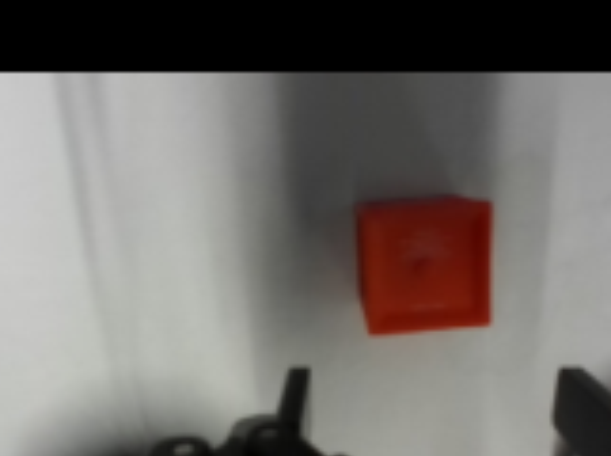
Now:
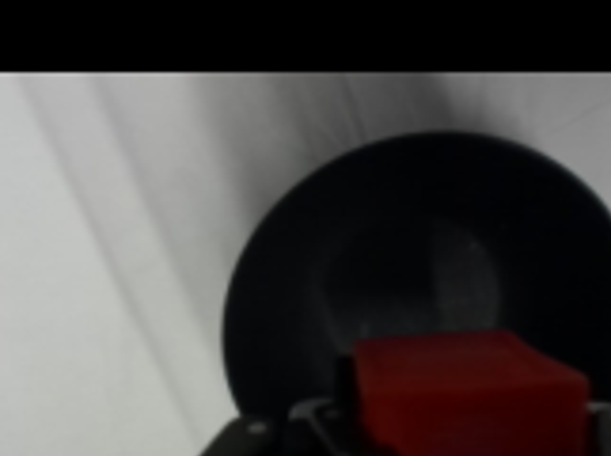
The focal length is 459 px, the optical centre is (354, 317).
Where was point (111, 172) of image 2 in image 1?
out of view
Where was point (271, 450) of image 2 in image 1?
on the gripper
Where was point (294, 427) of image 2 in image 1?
on the gripper
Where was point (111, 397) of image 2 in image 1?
out of view
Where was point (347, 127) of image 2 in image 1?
[136, 405]
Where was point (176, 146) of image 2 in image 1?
out of view
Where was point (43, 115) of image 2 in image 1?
out of view
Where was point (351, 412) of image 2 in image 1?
on the gripper
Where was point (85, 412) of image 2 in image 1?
out of view
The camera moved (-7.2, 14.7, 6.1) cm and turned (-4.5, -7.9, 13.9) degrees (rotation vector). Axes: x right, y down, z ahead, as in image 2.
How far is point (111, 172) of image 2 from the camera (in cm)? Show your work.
Match in image 1: out of view, so can't triangulate
Depth ≈ 23.2 cm
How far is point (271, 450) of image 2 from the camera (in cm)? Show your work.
Match in image 1: it moves with the camera, so can't triangulate
Depth ≈ 10.6 cm
